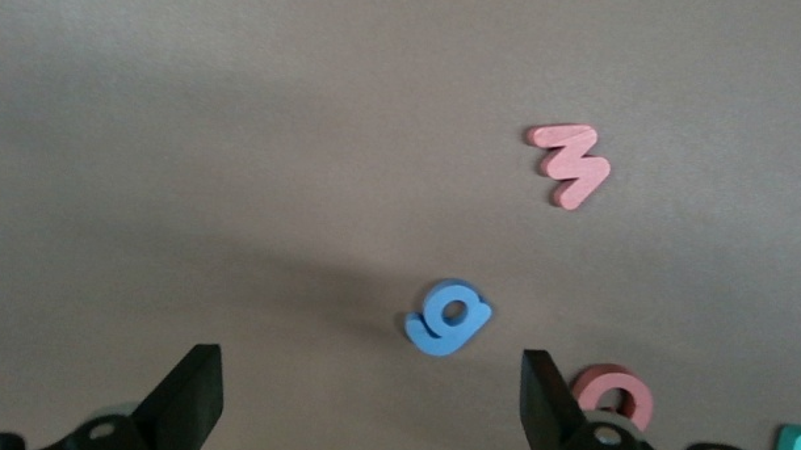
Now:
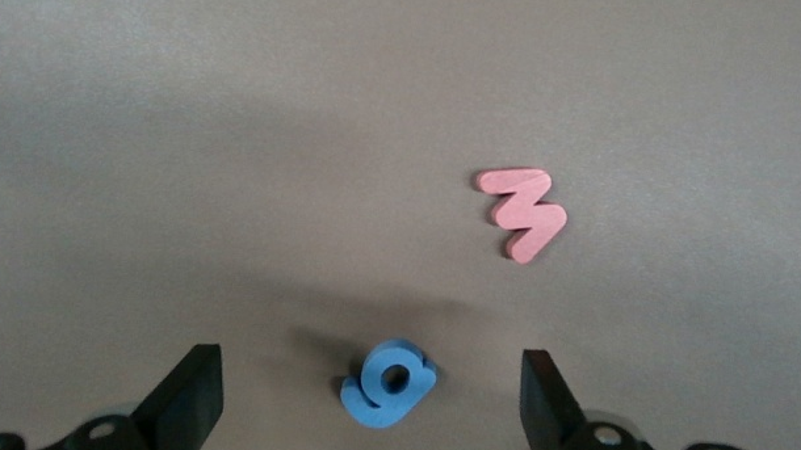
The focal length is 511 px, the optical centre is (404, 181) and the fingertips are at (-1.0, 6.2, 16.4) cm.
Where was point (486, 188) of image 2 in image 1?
[538, 142]
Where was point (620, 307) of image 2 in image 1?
[653, 250]
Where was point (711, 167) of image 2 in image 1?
[739, 124]
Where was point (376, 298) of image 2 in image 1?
[436, 242]
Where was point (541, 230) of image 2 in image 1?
[587, 180]
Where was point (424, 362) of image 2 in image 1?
[481, 298]
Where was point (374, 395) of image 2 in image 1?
[435, 327]
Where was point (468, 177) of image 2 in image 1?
[520, 133]
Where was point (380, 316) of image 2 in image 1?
[438, 259]
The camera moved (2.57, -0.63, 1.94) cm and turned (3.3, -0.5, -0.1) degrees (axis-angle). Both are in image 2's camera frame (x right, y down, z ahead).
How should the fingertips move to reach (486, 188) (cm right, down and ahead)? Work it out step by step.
In image 1: (538, 142)
Lens distortion: small
With the camera's turn undone = (538, 142) rotated by (-3.3, 0.5, 0.1) degrees = (542, 172)
Shift in x = 542 - 486 = 56 px
Pixels from centre = 542 - 404 = 138 px
Depth = (focal length * move right - pixels from centre * move ahead) / shift = (511 * 2.57 - 138 * 1.94) / 56 = (1313.27 - 267.72) / 56 = 1045.55 / 56 = 18.7 cm
Right of the camera = (x - centre x) * depth / focal length = (486 - 404) * 18.7 / 511 = 3.0 cm
Down from the camera = (y - centre y) * depth / focal length = (188 - 181) * 18.7 / 511 = 0.3 cm
Offset = (right, down, depth) - fingertips = (3.0, 0.3, 18.7) - (-1.0, 6.2, 16.4) = (4.0, -5.9, 2.3) cm
Between the fingers? no
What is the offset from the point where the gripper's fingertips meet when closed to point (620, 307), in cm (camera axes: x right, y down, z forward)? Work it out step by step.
In image 1: (653, 250)
Lens distortion: small
With the camera's turn undone = (653, 250) rotated by (-3.3, 0.5, 0.1) degrees = (661, 281)
Shift in x = 661 - 620 = 41 px
Pixels from centre = 661 - 404 = 257 px
Depth = (focal length * move right - pixels from centre * move ahead) / shift = (511 * 2.57 - 257 * 1.94) / 41 = (1313.27 - 498.58) / 41 = 814.69 / 41 = 19.9 cm
Right of the camera = (x - centre x) * depth / focal length = (620 - 404) * 19.9 / 511 = 8.4 cm
Down from the camera = (y - centre y) * depth / focal length = (307 - 181) * 19.9 / 511 = 4.9 cm
Offset = (right, down, depth) - fingertips = (8.4, 4.9, 19.9) - (-1.0, 6.2, 16.4) = (9.4, -1.3, 3.5) cm
Between the fingers? no
